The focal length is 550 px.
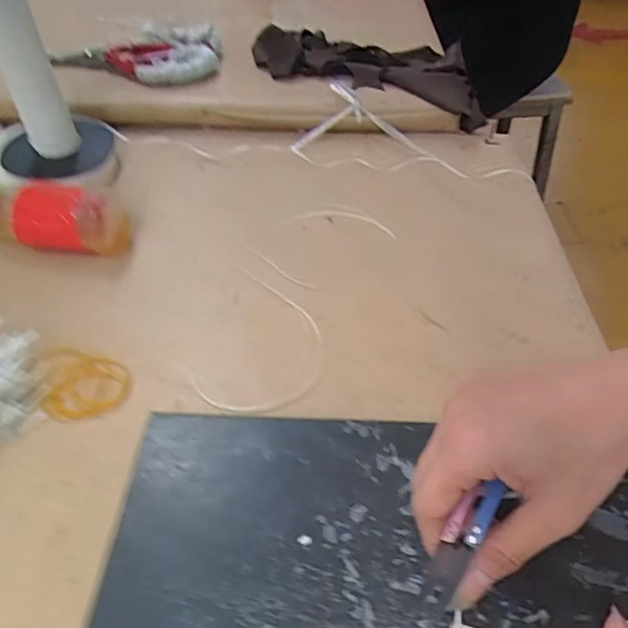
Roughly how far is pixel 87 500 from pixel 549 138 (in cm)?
120.6

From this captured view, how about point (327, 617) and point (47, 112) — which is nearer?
point (327, 617)

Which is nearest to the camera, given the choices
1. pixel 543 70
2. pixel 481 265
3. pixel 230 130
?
pixel 481 265

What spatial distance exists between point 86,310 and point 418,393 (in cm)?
24.5

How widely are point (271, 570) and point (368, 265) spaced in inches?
9.85

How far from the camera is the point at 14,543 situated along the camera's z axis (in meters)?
0.298

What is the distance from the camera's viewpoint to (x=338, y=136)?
0.569 metres

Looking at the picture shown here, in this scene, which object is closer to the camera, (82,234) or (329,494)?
(329,494)

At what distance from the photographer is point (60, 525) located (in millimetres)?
304

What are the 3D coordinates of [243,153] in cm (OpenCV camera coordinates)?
(-6.9, -15.9, 54.3)

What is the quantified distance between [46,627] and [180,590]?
70 millimetres

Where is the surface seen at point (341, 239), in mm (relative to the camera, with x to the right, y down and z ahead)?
(24, -64, 469)

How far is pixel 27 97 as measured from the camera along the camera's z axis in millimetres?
469

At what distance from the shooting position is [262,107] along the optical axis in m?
0.568

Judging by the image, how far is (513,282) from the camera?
427 mm

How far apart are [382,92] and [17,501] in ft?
1.600

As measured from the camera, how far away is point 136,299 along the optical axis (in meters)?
0.415

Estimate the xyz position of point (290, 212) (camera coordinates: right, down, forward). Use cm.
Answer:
(-2.0, -9.0, 48.7)

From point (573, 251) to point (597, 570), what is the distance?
143.4 cm

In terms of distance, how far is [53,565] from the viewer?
0.956ft

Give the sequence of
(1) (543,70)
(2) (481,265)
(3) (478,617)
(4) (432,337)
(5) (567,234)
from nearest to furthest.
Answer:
(3) (478,617) → (4) (432,337) → (2) (481,265) → (1) (543,70) → (5) (567,234)

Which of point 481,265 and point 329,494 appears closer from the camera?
point 329,494

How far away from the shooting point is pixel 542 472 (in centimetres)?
22.6
